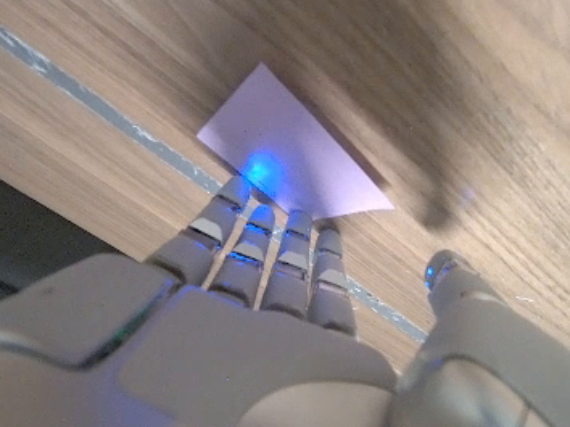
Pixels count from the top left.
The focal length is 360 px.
Give me the longest visible dimension of the note @ (x=282, y=147). Round it. Write numbers in words. Two inches
Work out how far the note @ (x=282, y=147) is from the camera's viewpoint. Round it. Write numbers in words. Five inches
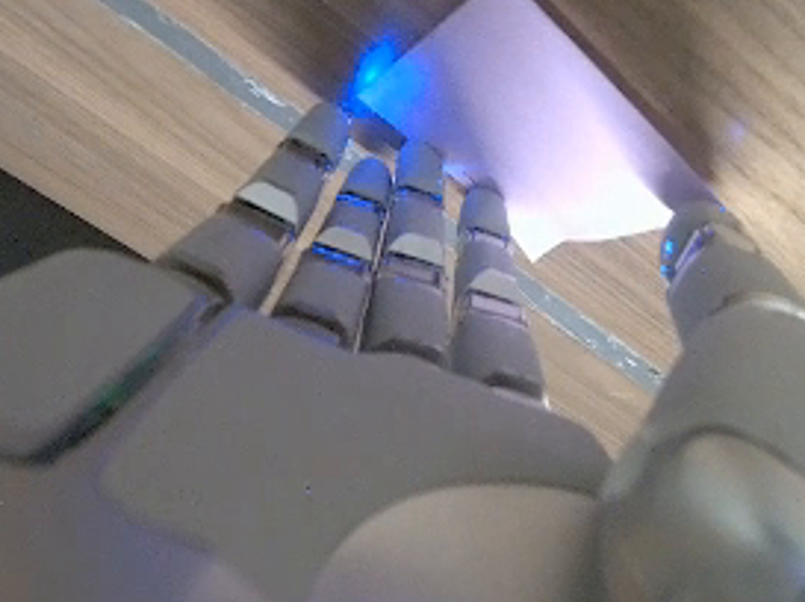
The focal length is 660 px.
Give me the longest visible dimension of the sticky note @ (x=529, y=125). Round it. Write numbers in words. Three inches
Work out how far the sticky note @ (x=529, y=125) is from the camera's viewpoint. Round it. Write numbers in words. Six inches
